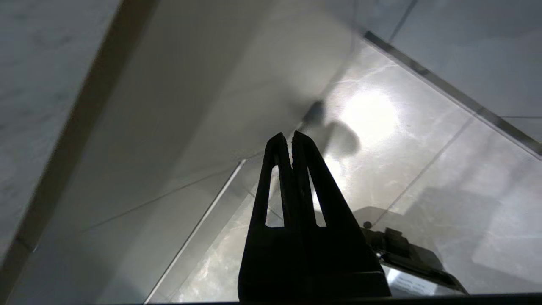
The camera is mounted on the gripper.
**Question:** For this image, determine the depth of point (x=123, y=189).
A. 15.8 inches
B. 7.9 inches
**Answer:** B

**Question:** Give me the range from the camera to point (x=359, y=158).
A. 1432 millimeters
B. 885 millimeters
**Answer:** B

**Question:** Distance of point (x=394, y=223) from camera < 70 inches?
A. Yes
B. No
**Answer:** A

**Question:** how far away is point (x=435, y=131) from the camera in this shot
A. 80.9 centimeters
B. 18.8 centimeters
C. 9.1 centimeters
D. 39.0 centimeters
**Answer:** A

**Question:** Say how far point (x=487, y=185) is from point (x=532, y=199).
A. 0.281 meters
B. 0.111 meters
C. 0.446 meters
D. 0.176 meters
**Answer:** B

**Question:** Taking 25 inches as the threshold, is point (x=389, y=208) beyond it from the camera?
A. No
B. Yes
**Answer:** B

